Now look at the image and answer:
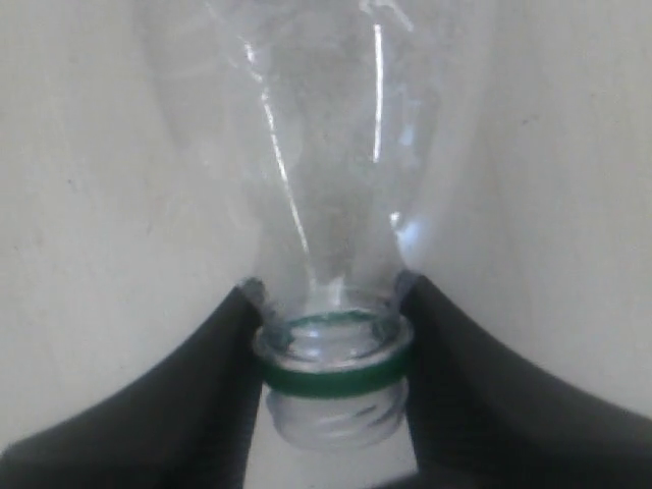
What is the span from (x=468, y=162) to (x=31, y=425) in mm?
169

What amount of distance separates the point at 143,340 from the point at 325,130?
0.086 m

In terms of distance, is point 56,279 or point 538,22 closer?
point 538,22

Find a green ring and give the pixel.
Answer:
(331,376)

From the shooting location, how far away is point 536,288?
0.130 metres

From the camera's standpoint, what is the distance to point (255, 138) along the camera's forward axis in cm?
14.0

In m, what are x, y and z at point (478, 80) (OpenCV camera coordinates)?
(0.039, -0.036, 0.127)

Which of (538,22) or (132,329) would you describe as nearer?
(538,22)

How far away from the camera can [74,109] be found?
15.2 cm

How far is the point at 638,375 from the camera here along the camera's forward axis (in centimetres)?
12.8

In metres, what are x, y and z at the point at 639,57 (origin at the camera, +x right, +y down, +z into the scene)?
(0.074, -0.039, 0.119)

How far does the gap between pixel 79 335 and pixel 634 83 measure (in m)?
0.173

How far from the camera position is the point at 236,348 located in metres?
0.095

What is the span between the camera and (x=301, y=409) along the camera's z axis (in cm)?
10.3

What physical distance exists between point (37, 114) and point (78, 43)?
27 millimetres

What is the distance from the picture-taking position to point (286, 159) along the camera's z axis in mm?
140

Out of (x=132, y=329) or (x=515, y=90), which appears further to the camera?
(x=132, y=329)

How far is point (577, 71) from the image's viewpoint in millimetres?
122
